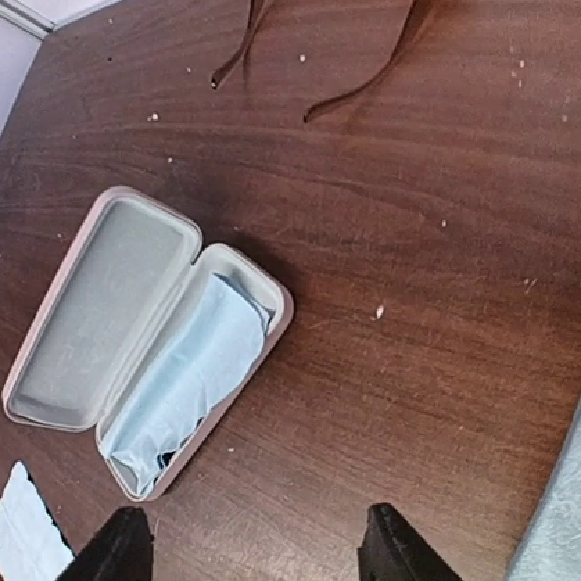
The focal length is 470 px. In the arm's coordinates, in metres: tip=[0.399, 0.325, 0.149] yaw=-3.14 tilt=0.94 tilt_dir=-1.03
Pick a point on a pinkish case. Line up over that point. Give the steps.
Pinkish case: pixel (131, 279)
Going straight down, the gripper lands at: (418, 475)
Offset right in the picture ≈ -0.139 m
Offset up in the picture ≈ 0.111 m
Picture right, in the arm's axes = (cos(yaw), sin(yaw)) = (cos(-3.14), sin(-3.14)) = (-1.000, -0.002)
Picture up, in the arm's axes = (-sin(yaw), cos(yaw)) = (0.002, -1.000)
Move = offset right × picture right + offset up × picture up = -0.139 × (-1.000, -0.002) + 0.111 × (0.002, -1.000) = (0.139, -0.111) m
New position = tip + move = (0.399, 0.325) + (0.139, -0.111) = (0.538, 0.214) m
Distance to move = √(0.139² + (-0.111)²) = 0.178 m
Lined up to begin with (within 0.02 m)? 0.178 ≥ 0.02, so no
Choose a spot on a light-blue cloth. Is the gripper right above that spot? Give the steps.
Light-blue cloth: pixel (217, 345)
Going straight down, the gripper lands at: (418, 475)
Offset right in the picture ≈ -0.106 m
Offset up in the picture ≈ 0.075 m
Picture right, in the arm's axes = (cos(yaw), sin(yaw)) = (cos(-3.14), sin(-3.14)) = (-1.000, -0.002)
Picture up, in the arm's axes = (-sin(yaw), cos(yaw)) = (0.002, -1.000)
Move = offset right × picture right + offset up × picture up = -0.106 × (-1.000, -0.002) + 0.075 × (0.002, -1.000) = (0.106, -0.075) m
New position = tip + move = (0.399, 0.325) + (0.106, -0.075) = (0.505, 0.250) m
Distance to move = √(0.106² + (-0.075)²) = 0.130 m
Lined up (within 0.02 m)? 0.130 ≥ 0.02, so no
